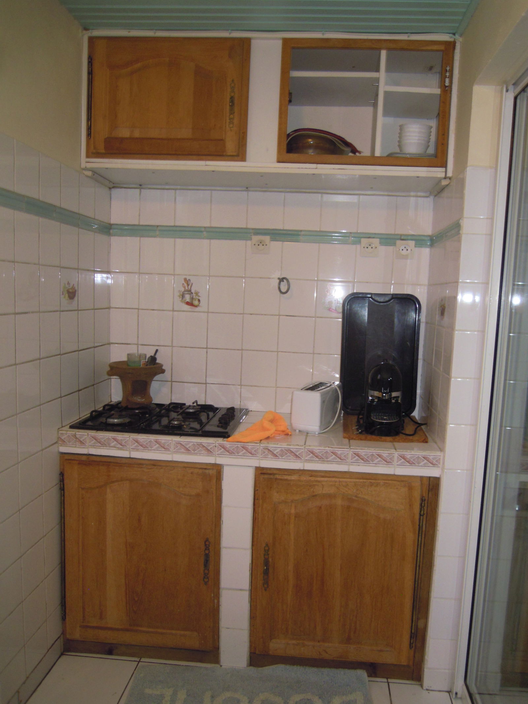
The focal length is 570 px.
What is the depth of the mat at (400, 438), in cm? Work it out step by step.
Edge pixels: (342, 427), (424, 431)
Real span ≈ 32.0 cm
Span in pixels = √((424 − 342)² + (431 − 427)²) = 82 px
Distance from the camera = focal length × real span / span in pixels = 570 × 32.0 / 82 = 222.4 cm
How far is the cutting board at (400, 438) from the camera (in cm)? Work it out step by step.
Edge pixels: (342, 427), (424, 430)
Real span ≈ 31.9 cm
Span in pixels = √((424 − 342)² + (430 − 427)²) = 82 px
Distance from the camera = focal length × real span / span in pixels = 570 × 31.9 / 82 = 221.7 cm
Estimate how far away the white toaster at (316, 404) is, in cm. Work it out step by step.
Edge pixels: (316, 382), (316, 433)
Real span ≈ 20.1 cm
Span in pixels = 433 − 382 = 51 px
Distance from the camera = focal length × real span / span in pixels = 570 × 20.1 / 51 = 224.6 cm
